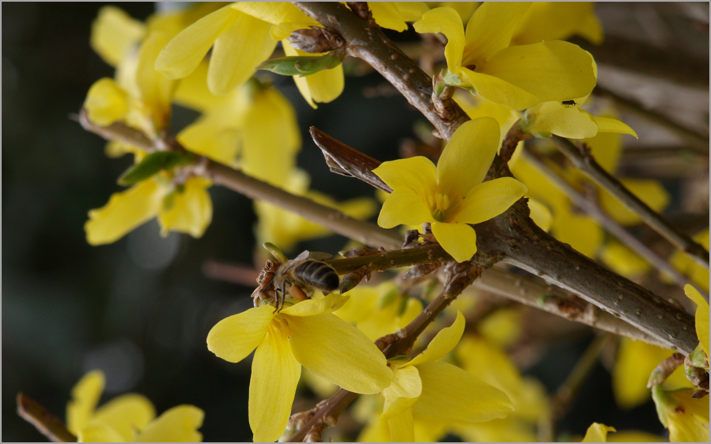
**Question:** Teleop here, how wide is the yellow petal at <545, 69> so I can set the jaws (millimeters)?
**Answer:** 9mm

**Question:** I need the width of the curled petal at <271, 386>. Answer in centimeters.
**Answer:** 0.7cm

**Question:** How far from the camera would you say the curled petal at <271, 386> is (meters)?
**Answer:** 0.098m

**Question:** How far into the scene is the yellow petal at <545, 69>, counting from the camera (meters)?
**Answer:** 0.099m

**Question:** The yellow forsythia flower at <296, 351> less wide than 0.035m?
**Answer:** yes

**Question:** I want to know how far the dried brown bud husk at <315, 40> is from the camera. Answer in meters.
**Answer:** 0.105m

